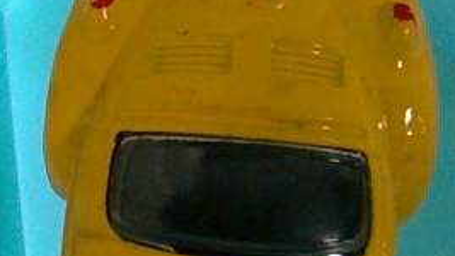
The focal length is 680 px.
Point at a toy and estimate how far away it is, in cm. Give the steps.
Position in the image: (232, 246)
Edge pixels: (65, 232), (396, 232)
Size in pixels = 396 − 65 = 331 px
Physical size ≈ 3.5 cm
Distance = focal length × physical size / size in pixels = 680 × 3.5 / 331 = 7.2 cm
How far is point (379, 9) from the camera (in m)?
0.079
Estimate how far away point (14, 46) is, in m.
0.290
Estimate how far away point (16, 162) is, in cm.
28.7
